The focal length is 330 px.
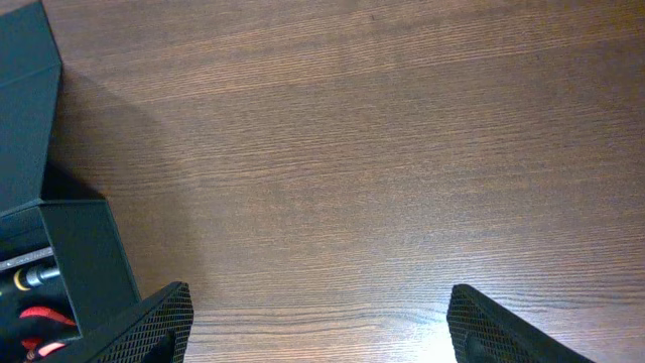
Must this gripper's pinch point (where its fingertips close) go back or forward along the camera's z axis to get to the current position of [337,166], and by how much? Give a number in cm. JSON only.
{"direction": "forward", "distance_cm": 26.1}

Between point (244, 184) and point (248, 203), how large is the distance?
22mm

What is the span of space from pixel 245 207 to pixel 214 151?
0.233ft

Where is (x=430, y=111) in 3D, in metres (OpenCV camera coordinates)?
(0.119, -0.074, 0.351)

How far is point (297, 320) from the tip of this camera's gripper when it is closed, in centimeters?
28.7

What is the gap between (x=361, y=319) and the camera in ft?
1.155

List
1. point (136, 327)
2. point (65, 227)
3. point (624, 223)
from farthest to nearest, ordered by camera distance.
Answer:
point (624, 223)
point (65, 227)
point (136, 327)

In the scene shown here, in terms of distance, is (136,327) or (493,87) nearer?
(136,327)

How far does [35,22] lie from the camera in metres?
0.378

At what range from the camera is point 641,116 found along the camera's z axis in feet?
1.110

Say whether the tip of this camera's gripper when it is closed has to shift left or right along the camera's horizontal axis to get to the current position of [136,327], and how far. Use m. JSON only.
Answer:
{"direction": "left", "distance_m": 0.039}

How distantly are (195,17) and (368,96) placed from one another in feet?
0.707

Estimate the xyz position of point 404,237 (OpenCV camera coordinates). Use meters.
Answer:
(0.091, 0.061, 0.350)

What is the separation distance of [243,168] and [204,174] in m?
0.045

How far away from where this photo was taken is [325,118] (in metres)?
0.357

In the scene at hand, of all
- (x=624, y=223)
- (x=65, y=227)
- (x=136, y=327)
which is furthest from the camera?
(x=624, y=223)

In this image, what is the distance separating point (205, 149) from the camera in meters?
0.365

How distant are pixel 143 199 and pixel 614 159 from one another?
51.1 cm

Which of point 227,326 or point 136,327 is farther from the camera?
point 227,326

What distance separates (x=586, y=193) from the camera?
34.0 cm

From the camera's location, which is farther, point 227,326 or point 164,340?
point 227,326

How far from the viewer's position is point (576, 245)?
34.0cm

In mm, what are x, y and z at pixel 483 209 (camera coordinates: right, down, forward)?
(174, 31, 346)

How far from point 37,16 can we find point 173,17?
0.163 metres

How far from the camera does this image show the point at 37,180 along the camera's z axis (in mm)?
297

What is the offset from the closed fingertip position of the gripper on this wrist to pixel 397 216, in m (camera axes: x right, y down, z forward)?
(0.084, 0.004, 0.256)

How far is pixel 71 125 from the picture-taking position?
0.375 meters
